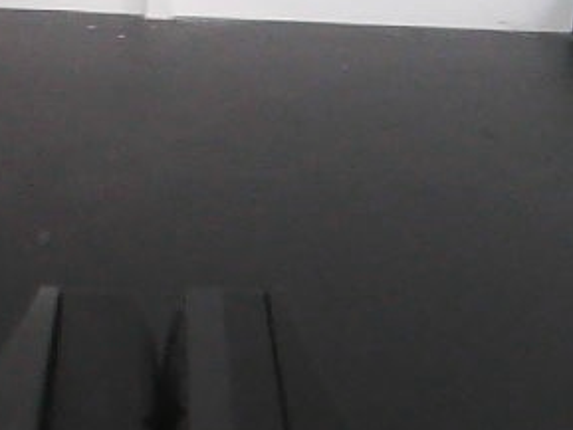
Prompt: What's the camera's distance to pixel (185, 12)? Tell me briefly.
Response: Pixel (185, 12) lies at roughly 95.8 cm from the camera.

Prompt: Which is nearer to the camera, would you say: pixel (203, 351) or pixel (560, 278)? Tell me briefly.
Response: Between pixel (203, 351) and pixel (560, 278), the one closer to the camera is pixel (203, 351).

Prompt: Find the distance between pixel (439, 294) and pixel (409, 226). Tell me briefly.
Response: From pixel (439, 294) to pixel (409, 226) it is 7.5 cm.

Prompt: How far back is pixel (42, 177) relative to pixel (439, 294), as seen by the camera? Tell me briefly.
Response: Relative to pixel (439, 294), pixel (42, 177) is further back by 7.7 cm.

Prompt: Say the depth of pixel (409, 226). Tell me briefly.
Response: Along the camera's viewing axis, pixel (409, 226) is 57.7 cm out.

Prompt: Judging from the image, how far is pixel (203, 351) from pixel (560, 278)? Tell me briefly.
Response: Pixel (203, 351) and pixel (560, 278) are 46.2 cm apart.

